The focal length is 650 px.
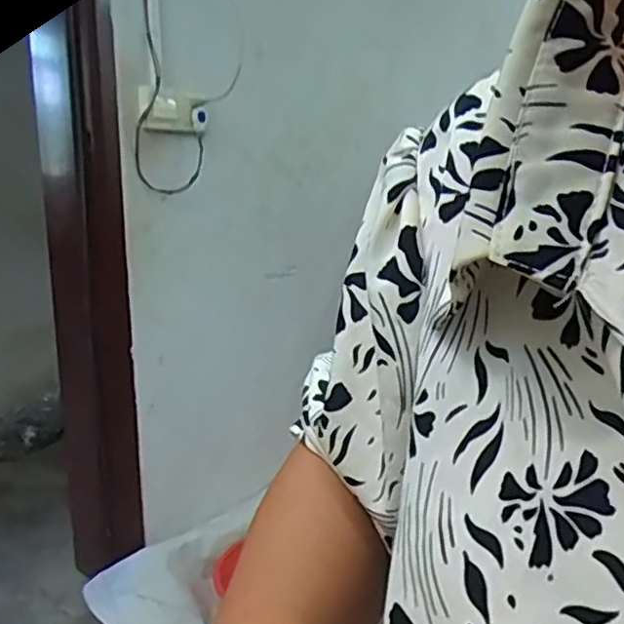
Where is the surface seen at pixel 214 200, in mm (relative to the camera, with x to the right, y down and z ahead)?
(-236, -268, 1553)

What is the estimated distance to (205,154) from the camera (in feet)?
4.886

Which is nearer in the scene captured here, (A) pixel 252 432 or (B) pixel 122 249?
(B) pixel 122 249

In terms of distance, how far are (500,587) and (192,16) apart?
136.0 centimetres

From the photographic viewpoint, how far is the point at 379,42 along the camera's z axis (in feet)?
6.528

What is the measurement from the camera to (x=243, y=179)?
1655 mm

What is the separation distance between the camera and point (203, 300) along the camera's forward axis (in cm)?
161.3

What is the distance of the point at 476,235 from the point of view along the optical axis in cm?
16.3

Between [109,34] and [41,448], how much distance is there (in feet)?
5.729

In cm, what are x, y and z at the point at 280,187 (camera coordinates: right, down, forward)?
(-8.8, -34.6, 180.2)

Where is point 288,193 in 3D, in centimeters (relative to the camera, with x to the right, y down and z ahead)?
(-6.8, -33.8, 184.3)

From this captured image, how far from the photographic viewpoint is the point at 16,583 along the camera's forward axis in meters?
1.596

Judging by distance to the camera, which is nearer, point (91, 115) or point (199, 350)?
point (91, 115)

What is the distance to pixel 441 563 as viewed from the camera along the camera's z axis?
196 mm

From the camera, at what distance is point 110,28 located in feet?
3.969

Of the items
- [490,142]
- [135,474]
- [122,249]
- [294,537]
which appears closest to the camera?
[490,142]

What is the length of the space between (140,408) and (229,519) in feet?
1.396

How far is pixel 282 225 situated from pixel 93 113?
674 mm

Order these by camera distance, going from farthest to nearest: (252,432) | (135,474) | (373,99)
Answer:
(373,99) > (252,432) > (135,474)

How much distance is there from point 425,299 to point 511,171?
0.309 ft

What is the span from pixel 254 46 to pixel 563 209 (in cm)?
148.9

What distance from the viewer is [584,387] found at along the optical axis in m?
0.173

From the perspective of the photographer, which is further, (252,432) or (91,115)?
(252,432)
